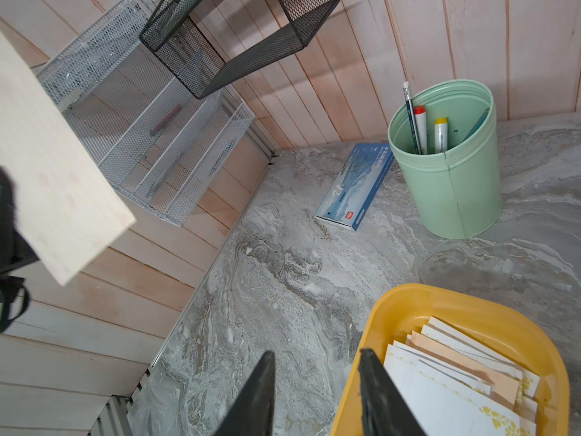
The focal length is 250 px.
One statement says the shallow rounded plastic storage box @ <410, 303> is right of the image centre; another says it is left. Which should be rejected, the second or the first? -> The second.
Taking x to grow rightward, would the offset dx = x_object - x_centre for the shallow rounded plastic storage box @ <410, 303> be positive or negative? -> Positive.
